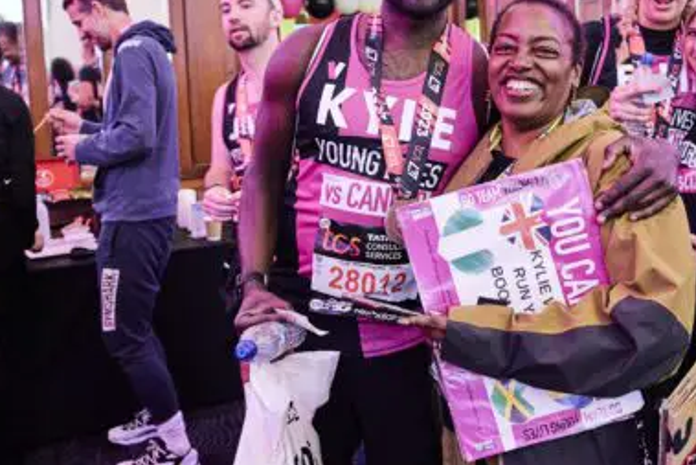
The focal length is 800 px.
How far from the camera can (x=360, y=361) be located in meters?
1.62

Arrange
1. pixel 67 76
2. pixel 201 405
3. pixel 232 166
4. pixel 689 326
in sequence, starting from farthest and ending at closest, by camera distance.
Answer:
pixel 67 76 > pixel 201 405 > pixel 232 166 > pixel 689 326

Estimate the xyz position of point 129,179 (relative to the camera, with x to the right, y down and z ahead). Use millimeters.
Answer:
(-788, -199, 3053)

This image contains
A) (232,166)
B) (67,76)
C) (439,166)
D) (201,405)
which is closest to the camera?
(439,166)

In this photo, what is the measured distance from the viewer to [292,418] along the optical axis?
1546mm

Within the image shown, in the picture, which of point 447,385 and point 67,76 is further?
point 67,76

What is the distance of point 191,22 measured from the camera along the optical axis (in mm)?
5321

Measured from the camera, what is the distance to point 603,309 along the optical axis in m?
1.18

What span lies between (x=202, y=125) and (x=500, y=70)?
4.28 meters

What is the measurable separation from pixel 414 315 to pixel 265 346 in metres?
0.35

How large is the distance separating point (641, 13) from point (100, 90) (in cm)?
384

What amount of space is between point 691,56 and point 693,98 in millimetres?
110

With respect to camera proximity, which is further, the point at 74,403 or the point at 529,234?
the point at 74,403

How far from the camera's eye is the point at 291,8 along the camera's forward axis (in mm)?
6327

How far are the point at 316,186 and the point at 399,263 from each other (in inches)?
9.3

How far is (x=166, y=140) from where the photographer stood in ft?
10.3

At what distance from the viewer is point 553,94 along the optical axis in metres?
1.37

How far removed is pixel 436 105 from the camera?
155cm

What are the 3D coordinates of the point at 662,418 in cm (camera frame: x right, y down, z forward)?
(49, 29, 123)

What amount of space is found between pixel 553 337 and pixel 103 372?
2751 mm

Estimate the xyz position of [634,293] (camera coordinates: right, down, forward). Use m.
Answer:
(0.42, 0.09, 1.16)

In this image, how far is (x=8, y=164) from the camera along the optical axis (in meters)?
3.09
